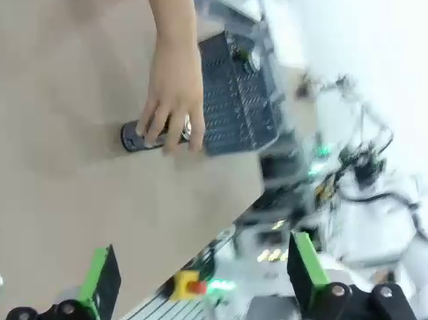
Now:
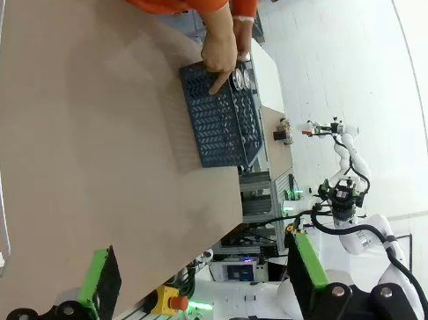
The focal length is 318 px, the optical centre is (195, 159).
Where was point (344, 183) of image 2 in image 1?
[366, 147]
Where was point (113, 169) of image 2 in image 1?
[106, 168]
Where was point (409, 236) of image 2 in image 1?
out of view
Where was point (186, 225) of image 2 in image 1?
[196, 210]
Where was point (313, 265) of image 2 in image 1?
on the gripper
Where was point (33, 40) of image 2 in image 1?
[0, 54]
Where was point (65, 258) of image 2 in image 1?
[62, 268]
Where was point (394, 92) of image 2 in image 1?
[417, 42]
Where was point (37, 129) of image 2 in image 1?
[16, 146]
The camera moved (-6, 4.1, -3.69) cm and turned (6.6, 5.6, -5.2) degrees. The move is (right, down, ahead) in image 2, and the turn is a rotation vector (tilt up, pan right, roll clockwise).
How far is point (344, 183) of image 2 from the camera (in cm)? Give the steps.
In image 1: (366, 147)
Lens distortion: too large to triangulate
Depth by eye: about 95.7 cm
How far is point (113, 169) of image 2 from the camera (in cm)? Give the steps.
In image 1: (106, 168)
Lens distortion: small
Without the rotation = (106, 168) rotated by (-6.6, -5.6, 5.2) degrees = (68, 196)
Shift in x = 68 - 113 = -45 px
Pixels from centre = 68 - 195 = -127 px
Depth = (focal length * move right - pixels from centre * move ahead) / shift = (318 * (-6) - (-127) * (-3.69)) / (-45) = (-1908 - 468.63) / (-45) = -2376.63 / (-45) = 52.8 cm
